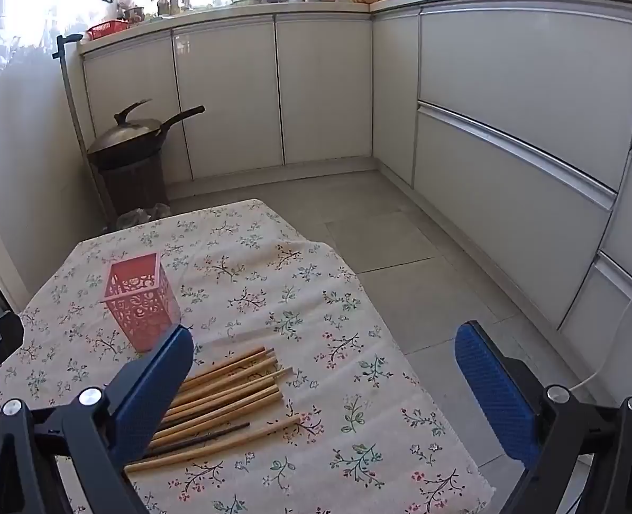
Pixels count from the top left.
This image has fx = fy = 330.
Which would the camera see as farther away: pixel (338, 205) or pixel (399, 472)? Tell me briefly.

Pixel (338, 205), I'd say.

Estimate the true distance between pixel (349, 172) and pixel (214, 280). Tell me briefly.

Estimated: 43.8 inches.

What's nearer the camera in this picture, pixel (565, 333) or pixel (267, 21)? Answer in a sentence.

I'd say pixel (565, 333).

